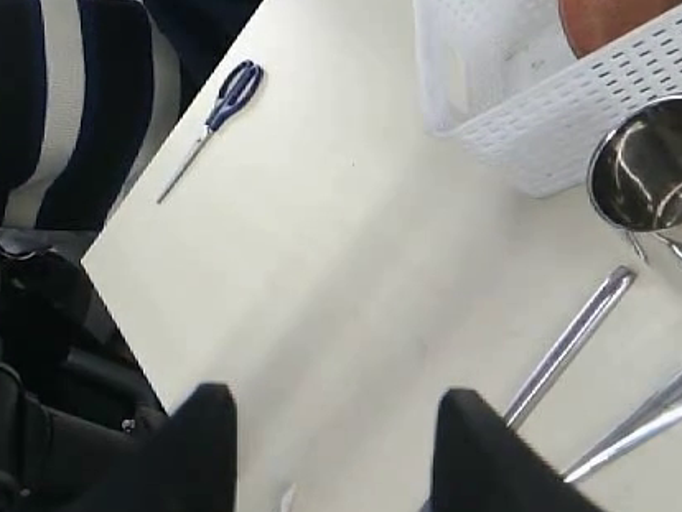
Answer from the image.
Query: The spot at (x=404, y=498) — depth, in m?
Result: 0.454 m
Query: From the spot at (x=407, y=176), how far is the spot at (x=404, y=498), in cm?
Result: 22.6 cm
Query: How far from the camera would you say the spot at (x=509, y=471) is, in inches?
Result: 3.6 in
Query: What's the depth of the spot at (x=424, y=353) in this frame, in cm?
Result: 49.0 cm
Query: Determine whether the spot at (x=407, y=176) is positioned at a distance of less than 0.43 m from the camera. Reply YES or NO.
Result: NO
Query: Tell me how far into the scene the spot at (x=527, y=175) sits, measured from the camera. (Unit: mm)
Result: 464 mm
